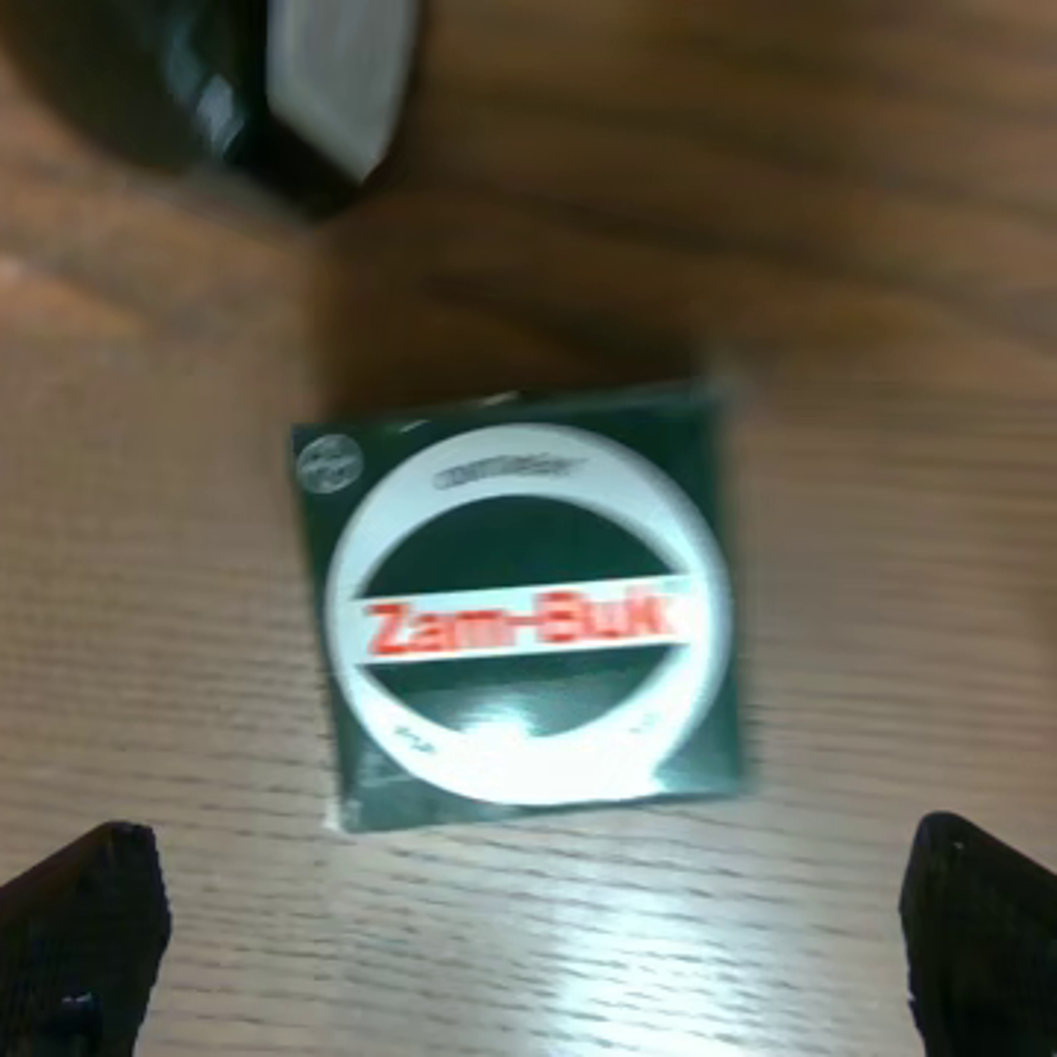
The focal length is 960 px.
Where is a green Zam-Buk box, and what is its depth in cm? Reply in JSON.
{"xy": [512, 518], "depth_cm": 13.8}
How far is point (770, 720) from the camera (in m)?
0.169
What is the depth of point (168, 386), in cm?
16.5
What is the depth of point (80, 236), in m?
0.162
